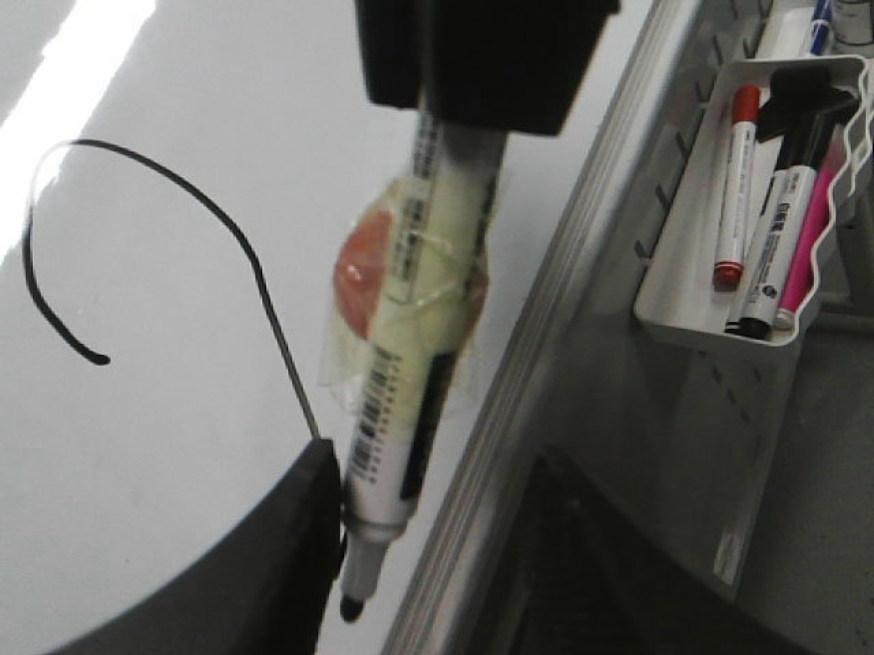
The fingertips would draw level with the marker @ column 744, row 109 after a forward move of three hundred sixty-eight millimetres.
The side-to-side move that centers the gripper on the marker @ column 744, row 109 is two hundred ten millimetres right.
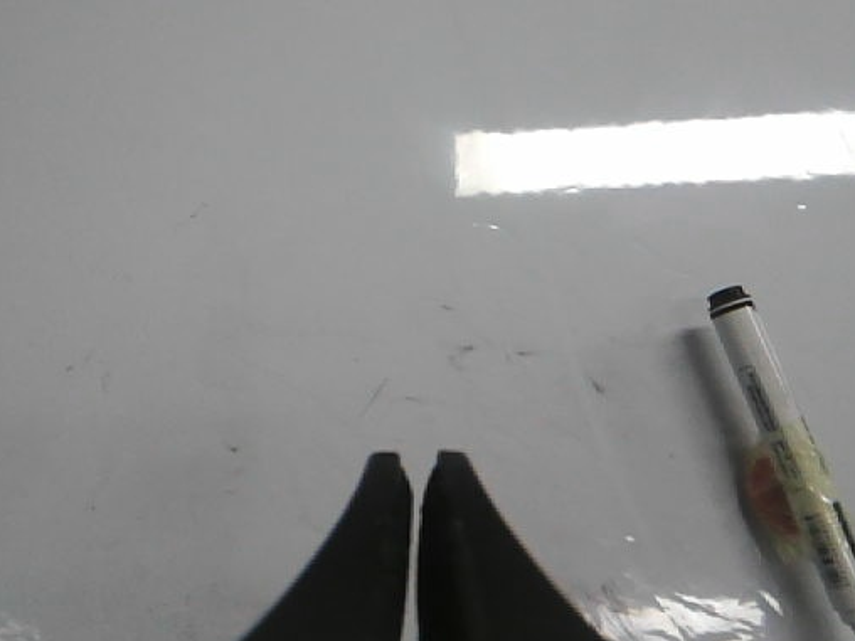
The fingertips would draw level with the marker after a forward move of one hundred thirty-seven millimetres.
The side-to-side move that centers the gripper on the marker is one hundred thirty-one millimetres right.
